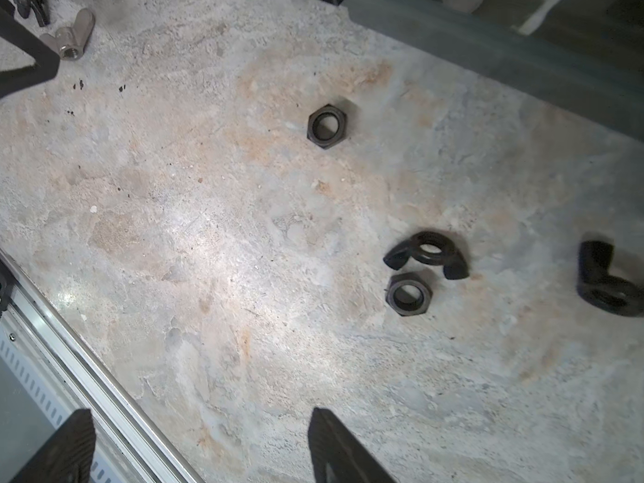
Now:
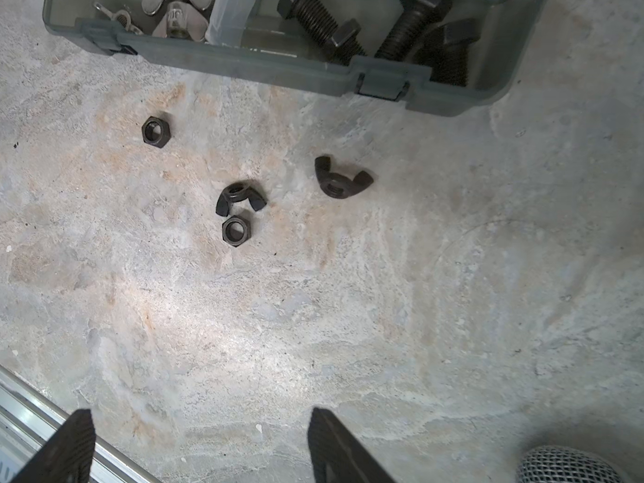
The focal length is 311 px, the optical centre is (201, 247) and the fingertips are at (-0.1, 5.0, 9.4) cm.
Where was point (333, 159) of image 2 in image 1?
[616, 250]
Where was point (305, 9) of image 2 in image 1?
out of view
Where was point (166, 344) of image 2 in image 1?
[261, 378]
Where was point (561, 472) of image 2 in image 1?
out of view
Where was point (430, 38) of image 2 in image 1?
out of view
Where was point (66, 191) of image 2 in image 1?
[176, 165]
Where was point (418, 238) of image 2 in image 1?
out of view
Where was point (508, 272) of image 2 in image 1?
out of view
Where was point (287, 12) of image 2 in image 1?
out of view
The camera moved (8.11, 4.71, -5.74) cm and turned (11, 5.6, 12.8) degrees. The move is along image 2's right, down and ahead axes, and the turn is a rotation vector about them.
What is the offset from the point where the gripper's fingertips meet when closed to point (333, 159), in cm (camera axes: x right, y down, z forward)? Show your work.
Same point in image 1: (616, 250)
Lens distortion: small
Without the rotation = (616, 250) rotated by (-11, -5.6, -12.8) degrees = (537, 227)
Parallax in x = 537 - 333 = 204 px
Pixels from centre = 537 - 201 = 336 px
Depth = (focal length * move right - pixels from centre * move ahead) / parallax = (311 * 8.11 - 336 * (-5.74)) / 204 = (2522.21 - (-1928.64)) / 204 = 4450.85 / 204 = 21.8 cm
Right of the camera ~ 9.3 cm
Down from the camera ~ -5.8 cm
Offset = (right, down, depth) - fingertips = (9.3, -5.8, 21.8) - (-0.1, 5.0, 9.4) = (9.4, -10.8, 12.4) cm
Is that point where the fingertips would close? no
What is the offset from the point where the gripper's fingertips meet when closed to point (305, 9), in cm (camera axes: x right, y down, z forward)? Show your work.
Same point in image 1: out of view, so can't triangulate
Estimated depth ~ 20.1 cm
Right of the camera ~ 6.7 cm
Down from the camera ~ -14.5 cm
Offset = (right, down, depth) - fingertips = (6.7, -14.5, 20.1) - (-0.1, 5.0, 9.4) = (6.8, -19.5, 10.7) cm
Is that point where the fingertips would close? no
